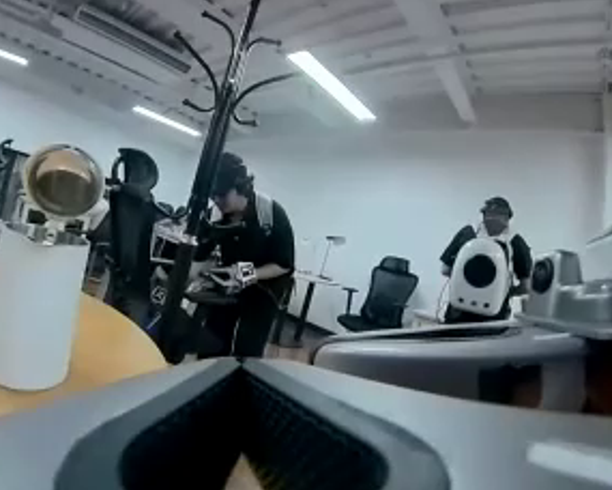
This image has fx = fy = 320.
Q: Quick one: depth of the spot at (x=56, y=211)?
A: 41.6 centimetres.
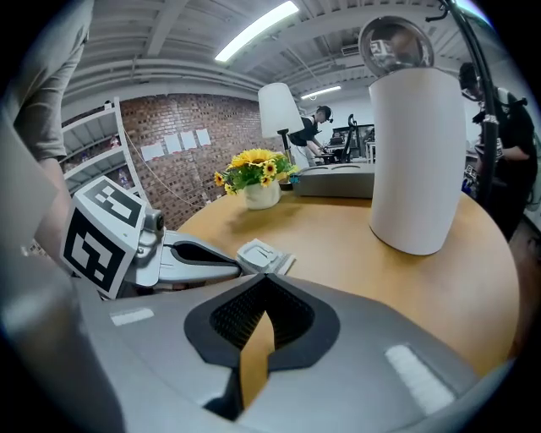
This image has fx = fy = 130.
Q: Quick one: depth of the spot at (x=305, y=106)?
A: 370.1 centimetres.
